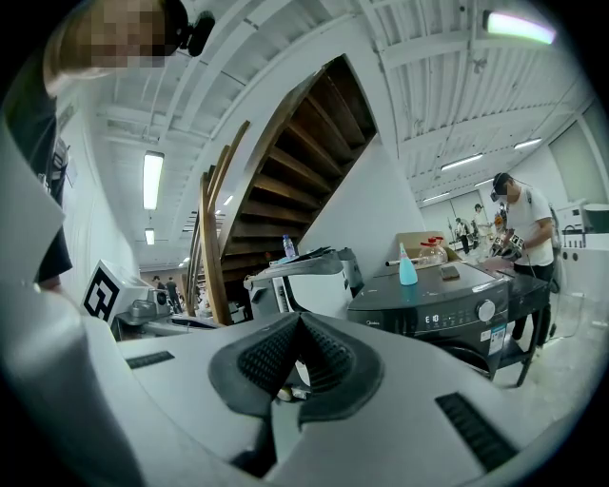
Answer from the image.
- point [376, 188] camera range: 1.8 m.
- camera depth of point [249, 124]: 1.1 m.
- shallower of the washing machine at [428, 321] and point [229, 246]: The washing machine at [428, 321].
